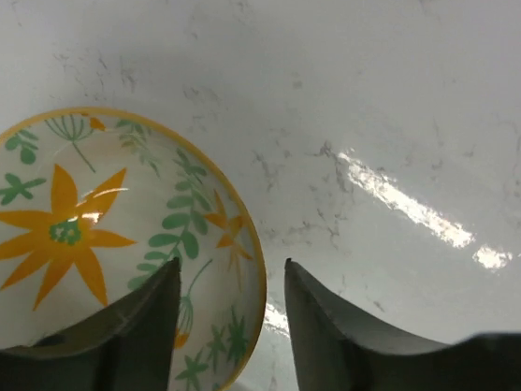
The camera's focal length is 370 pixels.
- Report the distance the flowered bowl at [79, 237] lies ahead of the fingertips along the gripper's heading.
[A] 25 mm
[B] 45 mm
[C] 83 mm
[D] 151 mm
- A
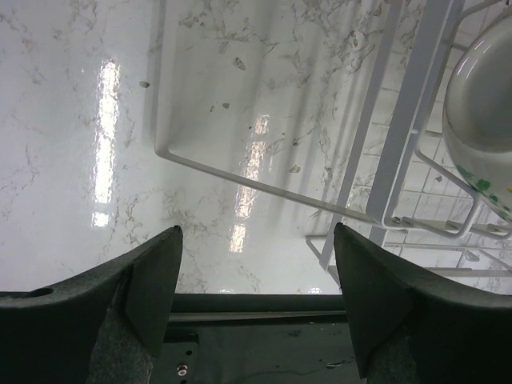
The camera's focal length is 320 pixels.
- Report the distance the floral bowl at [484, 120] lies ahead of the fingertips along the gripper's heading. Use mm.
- 20 mm
